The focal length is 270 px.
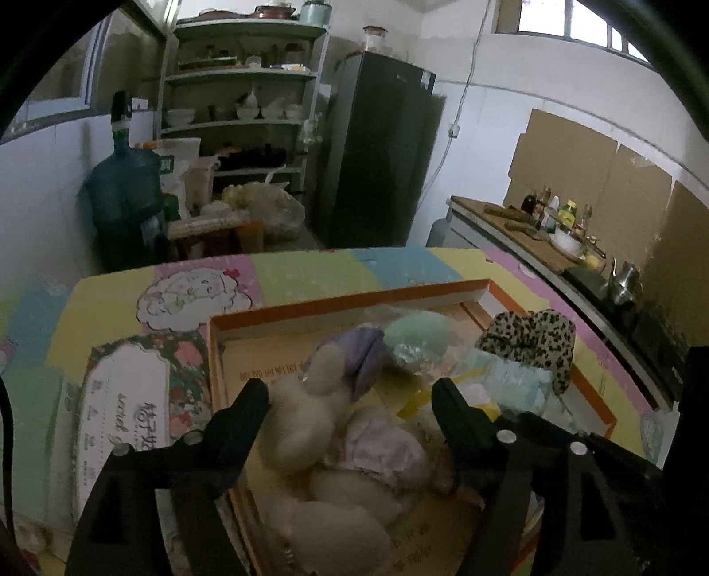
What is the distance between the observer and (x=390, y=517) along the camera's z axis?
10.0 centimetres

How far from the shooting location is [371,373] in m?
0.158

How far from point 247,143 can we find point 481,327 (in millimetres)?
1930

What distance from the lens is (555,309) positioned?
342 mm

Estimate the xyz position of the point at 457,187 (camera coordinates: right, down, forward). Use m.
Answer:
(0.728, -0.839, 1.639)

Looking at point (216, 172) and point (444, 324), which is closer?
point (444, 324)

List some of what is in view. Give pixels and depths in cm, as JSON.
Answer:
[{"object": "mint-green round cushion", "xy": [417, 337], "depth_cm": 18.6}, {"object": "pastel patchwork tablecloth", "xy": [310, 270], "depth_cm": 30.3}, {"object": "shallow orange-rimmed cardboard box", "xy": [355, 304], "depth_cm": 22.4}]

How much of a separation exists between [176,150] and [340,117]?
1102 mm

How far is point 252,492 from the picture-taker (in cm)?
11.8

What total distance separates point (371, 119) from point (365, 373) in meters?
1.741

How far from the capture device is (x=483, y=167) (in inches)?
55.41

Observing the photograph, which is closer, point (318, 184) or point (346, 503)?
point (346, 503)

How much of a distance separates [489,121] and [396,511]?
6.245 feet

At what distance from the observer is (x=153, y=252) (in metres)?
0.666

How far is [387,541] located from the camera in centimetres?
8.8

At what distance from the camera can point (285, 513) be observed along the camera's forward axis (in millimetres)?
87

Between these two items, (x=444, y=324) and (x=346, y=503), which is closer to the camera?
(x=346, y=503)

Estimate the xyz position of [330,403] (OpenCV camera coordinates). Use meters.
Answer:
(-0.011, 0.047, 0.131)
